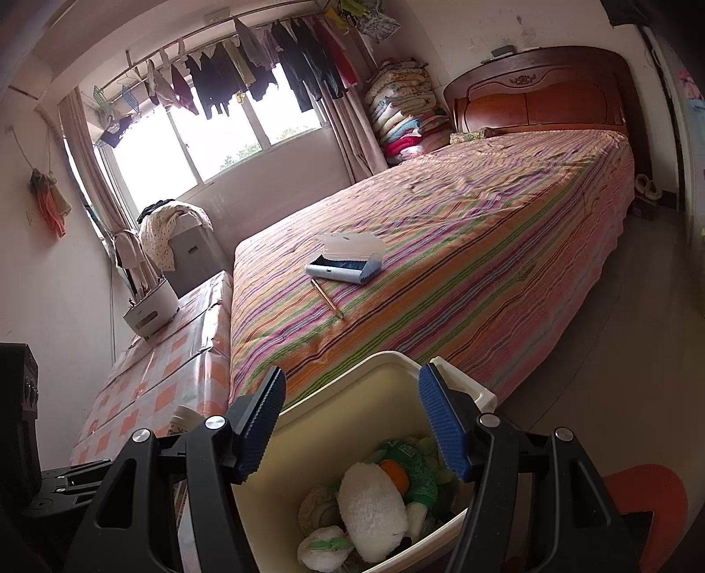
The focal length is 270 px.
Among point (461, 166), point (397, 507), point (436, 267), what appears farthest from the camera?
point (461, 166)

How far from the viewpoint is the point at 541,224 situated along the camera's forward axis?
1.344ft

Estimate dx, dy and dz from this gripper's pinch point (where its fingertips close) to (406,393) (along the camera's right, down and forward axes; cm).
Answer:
(5.2, 5.5, 12.1)

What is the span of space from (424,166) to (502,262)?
1.033m

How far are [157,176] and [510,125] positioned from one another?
3.136m

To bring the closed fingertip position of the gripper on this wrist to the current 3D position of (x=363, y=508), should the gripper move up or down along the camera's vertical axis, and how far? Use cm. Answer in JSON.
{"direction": "down", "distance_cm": 13.2}

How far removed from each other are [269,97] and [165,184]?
1405mm

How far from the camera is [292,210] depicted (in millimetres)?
2655

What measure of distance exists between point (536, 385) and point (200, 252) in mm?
2259

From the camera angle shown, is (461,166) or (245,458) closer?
(245,458)

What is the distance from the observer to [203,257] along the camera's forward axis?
1941 millimetres

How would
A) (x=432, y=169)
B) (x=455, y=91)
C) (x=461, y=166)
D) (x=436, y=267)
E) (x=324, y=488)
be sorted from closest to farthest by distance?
1. (x=324, y=488)
2. (x=436, y=267)
3. (x=461, y=166)
4. (x=432, y=169)
5. (x=455, y=91)

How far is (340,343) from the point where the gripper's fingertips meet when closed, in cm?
18.8

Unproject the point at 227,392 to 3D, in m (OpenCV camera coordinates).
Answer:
(-0.192, 0.142, 0.369)

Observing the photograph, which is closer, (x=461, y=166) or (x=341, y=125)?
(x=461, y=166)

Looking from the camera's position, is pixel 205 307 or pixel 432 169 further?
pixel 432 169

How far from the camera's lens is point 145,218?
65.64 inches

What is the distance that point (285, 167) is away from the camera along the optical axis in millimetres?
2494

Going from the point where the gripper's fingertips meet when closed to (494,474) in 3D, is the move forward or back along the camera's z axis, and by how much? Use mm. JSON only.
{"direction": "back", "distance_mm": 78}

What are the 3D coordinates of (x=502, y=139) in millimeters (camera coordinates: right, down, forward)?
(934, -999, 1278)

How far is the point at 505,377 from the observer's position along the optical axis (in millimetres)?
459

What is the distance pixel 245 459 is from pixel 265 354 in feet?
0.909

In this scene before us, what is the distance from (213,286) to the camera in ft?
2.785

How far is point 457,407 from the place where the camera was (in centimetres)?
8.3

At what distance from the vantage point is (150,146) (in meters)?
1.832

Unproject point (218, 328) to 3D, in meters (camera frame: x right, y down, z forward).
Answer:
(-0.293, 0.062, 0.541)

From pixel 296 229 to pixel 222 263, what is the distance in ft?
4.893
